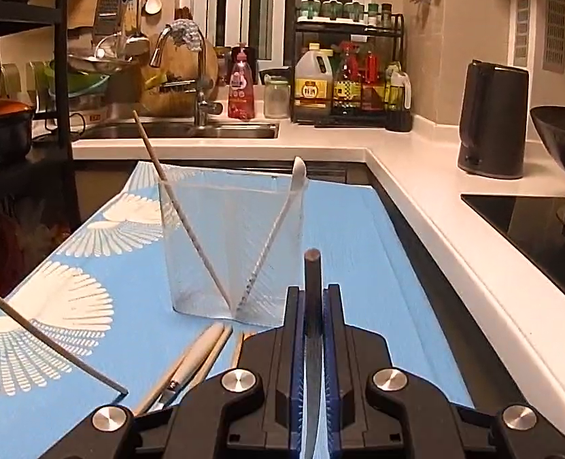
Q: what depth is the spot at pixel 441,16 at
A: 101.8 cm or so.
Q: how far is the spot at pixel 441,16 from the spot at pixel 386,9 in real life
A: 37.8 cm
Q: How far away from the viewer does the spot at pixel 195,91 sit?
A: Its depth is about 140.4 cm.
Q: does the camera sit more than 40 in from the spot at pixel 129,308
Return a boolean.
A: false
